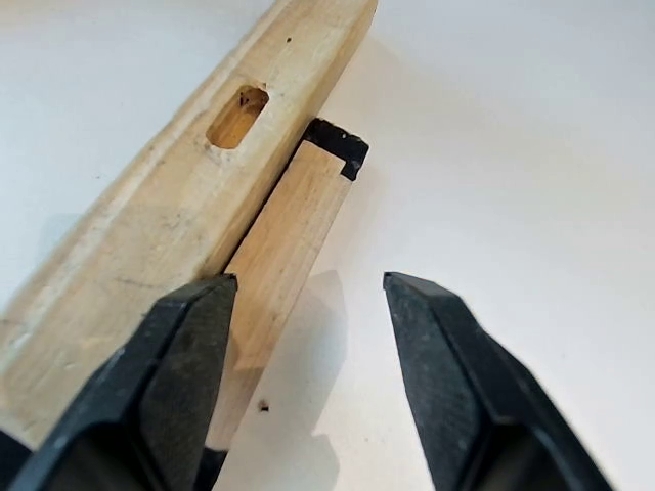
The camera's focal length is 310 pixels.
- is the camera less than 8 inches away from the point at (281, 38)
Write 1 for yes and 0 for no.
= 1
- is the camera less than 2 inches away from the point at (140, 348)
Write 1 for yes and 0 for no.
= 0
- is the camera less than 2 inches away from the point at (317, 441)
Write 1 for yes and 0 for no.
= 0
- is the camera less than 2 inches away from the point at (262, 221)
Write 1 for yes and 0 for no.
= 0
